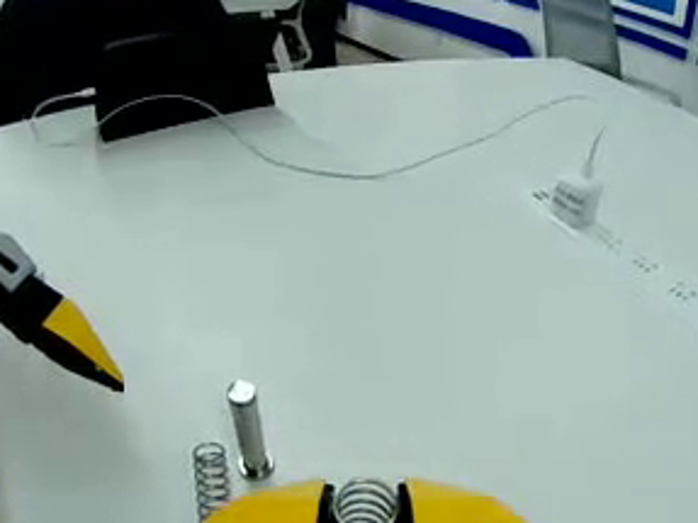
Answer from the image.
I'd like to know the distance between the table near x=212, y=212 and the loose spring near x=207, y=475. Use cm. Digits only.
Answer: 24.6
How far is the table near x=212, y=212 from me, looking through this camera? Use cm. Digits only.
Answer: 41.8
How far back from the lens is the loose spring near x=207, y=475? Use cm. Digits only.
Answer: 22.3
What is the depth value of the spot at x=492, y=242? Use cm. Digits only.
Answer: 39.7
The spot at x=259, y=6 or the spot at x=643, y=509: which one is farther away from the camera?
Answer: spot at x=259, y=6
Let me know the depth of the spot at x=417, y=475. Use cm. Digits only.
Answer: 22.7
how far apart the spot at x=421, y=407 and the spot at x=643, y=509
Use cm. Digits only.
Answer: 13.1
